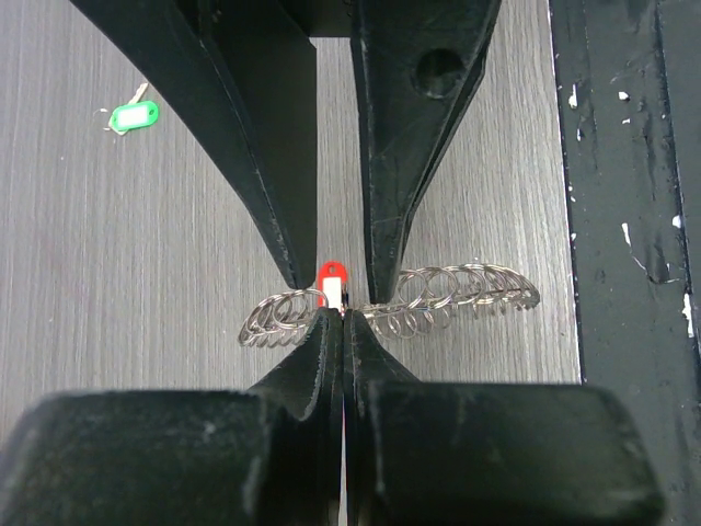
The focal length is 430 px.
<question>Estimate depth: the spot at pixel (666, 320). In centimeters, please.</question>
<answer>I'd estimate 24.7 cm.</answer>
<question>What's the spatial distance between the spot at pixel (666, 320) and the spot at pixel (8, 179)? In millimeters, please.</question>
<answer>About 567 mm.</answer>
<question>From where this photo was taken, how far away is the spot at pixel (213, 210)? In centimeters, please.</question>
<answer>Its depth is about 34.9 cm.</answer>
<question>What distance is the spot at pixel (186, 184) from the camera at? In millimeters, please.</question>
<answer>Close to 360 mm.</answer>
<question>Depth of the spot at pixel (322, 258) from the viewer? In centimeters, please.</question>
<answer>I'd estimate 31.6 cm.</answer>
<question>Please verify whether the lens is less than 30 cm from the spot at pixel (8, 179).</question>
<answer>no</answer>
